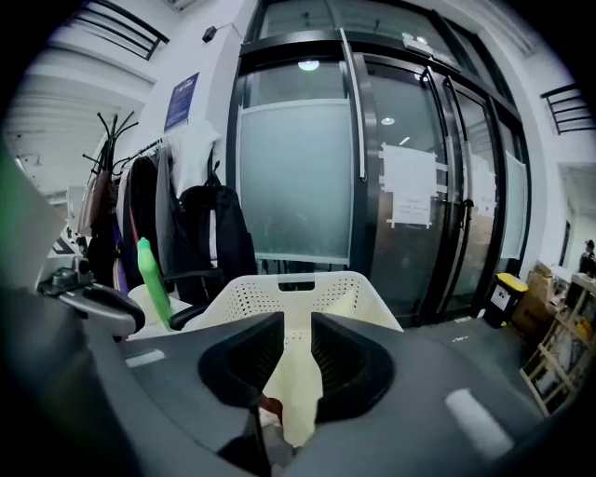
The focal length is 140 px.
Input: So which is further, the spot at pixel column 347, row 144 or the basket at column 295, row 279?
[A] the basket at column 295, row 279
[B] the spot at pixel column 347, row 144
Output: [B]
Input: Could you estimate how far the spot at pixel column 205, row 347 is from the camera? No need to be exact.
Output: 4 cm
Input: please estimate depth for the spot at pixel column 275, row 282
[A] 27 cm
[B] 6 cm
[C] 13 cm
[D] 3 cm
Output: [A]
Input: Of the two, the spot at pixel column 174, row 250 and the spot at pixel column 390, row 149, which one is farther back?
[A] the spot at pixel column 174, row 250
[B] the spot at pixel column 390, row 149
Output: [B]
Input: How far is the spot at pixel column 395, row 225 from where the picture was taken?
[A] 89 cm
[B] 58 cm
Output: [A]
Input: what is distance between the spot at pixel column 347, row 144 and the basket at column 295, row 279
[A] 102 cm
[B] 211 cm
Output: [A]
